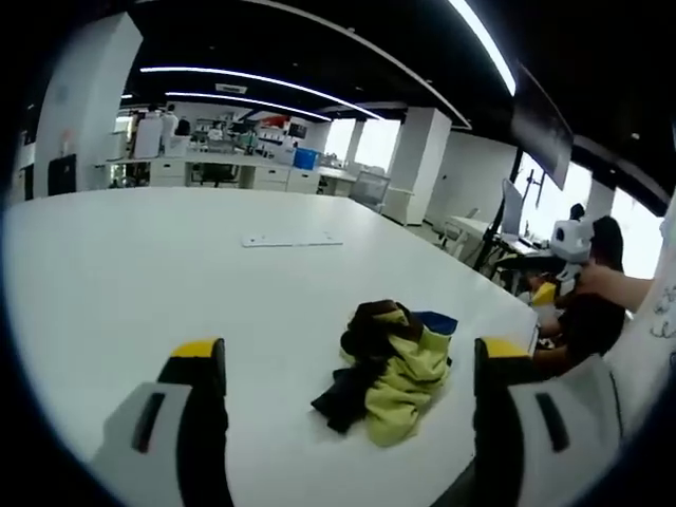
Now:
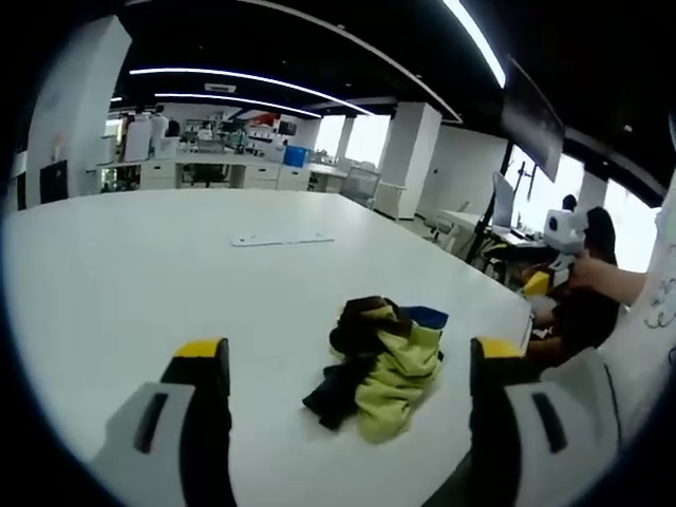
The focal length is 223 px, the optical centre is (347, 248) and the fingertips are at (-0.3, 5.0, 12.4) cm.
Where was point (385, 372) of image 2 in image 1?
[394, 376]
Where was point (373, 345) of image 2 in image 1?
[384, 349]
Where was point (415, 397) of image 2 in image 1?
[423, 402]
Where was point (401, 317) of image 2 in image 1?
[413, 321]
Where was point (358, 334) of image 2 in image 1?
[370, 337]
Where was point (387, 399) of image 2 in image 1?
[396, 403]
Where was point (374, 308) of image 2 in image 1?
[386, 312]
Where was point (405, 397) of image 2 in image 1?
[413, 402]
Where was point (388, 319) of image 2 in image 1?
[399, 323]
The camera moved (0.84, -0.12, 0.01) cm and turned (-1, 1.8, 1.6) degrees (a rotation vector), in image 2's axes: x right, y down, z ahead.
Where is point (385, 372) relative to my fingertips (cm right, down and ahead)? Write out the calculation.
In image 1: (394, 376)
Lens distortion: too large to triangulate
Depth ≈ 22.5 cm
Right of the camera ≈ 4.4 cm
Down from the camera ≈ 14.3 cm
From the fingertips = (right, down, depth) - fingertips = (4.4, 14.3, 22.5) - (-0.3, 5.0, 12.4) = (4.7, 9.3, 10.1) cm
Between the fingers? no
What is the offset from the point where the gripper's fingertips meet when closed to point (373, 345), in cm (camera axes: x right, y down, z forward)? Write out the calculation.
In image 1: (384, 349)
Lens distortion: small
Corrected for the turn = (384, 349) rotated by (1, -1.8, -1.6) degrees = (379, 343)
Parallax in x = 379 - 373 = 6 px, too small to triangulate
Depth ≈ 24.5 cm
Right of the camera ≈ 3.1 cm
Down from the camera ≈ 11.6 cm
From the fingertips = (right, down, depth) - fingertips = (3.1, 11.6, 24.5) - (-0.3, 5.0, 12.4) = (3.4, 6.6, 12.1) cm
Between the fingers? no
